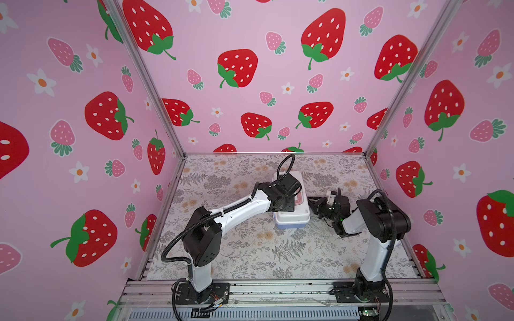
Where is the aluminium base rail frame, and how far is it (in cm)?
(311, 290), 77.2 cm
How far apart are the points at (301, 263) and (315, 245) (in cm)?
10.3
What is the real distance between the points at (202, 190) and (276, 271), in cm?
56.8
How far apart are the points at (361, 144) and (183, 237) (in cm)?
114.5
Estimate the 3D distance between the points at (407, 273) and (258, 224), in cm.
65.6
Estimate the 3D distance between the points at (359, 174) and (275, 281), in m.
0.75
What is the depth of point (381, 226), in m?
0.53
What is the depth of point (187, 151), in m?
1.27
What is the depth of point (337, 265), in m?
0.82
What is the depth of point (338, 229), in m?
0.78
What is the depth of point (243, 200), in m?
0.56
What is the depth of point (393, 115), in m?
1.03
